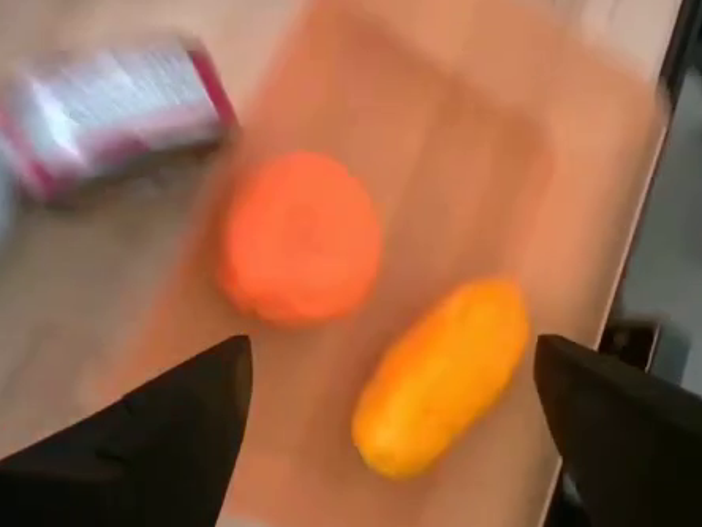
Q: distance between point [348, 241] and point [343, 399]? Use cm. About 9.2 centimeters
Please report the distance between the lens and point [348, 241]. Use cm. About 21.6 centimeters
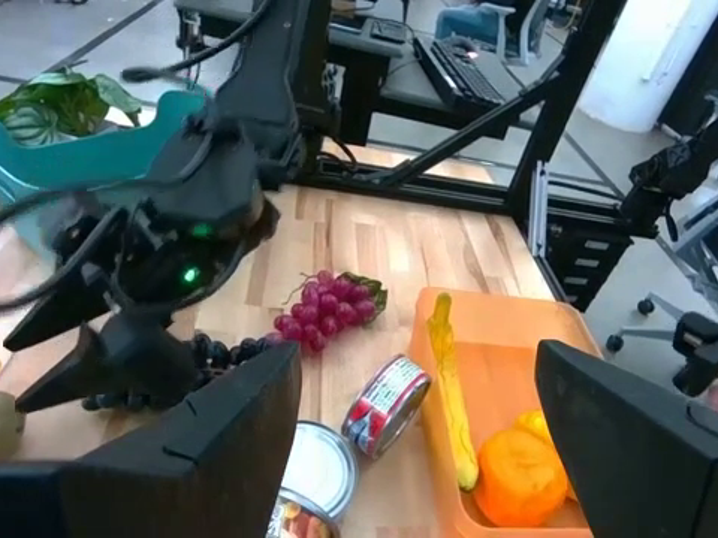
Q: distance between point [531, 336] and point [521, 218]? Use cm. About 31.3 centimeters
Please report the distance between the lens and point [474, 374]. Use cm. About 51.9 centimeters
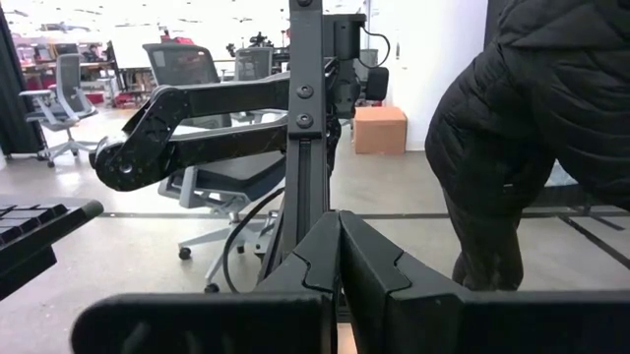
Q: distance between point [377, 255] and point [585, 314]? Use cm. About 4.1 centimeters
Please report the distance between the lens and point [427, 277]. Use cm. About 6.3 centimeters
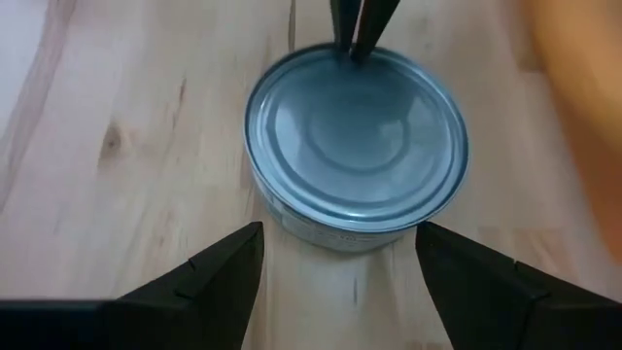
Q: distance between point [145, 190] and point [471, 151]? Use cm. About 16.0 centimeters
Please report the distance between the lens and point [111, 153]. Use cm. About 14.4 centimeters
